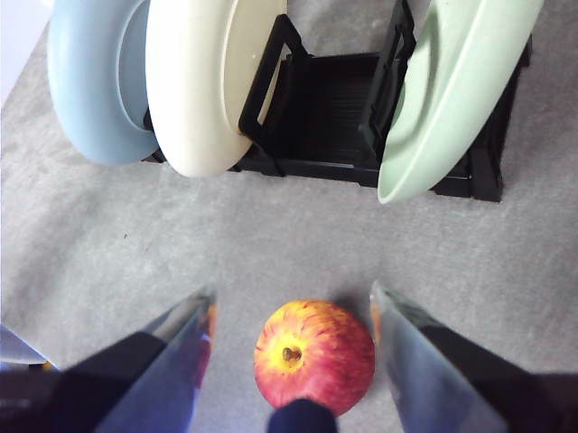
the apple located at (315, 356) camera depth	23.1 cm.
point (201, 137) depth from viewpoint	26.5 cm.
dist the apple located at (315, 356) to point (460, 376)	16.0 cm.
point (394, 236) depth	29.9 cm.
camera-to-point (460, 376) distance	8.0 cm.
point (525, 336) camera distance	23.9 cm.
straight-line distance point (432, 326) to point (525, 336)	17.6 cm.
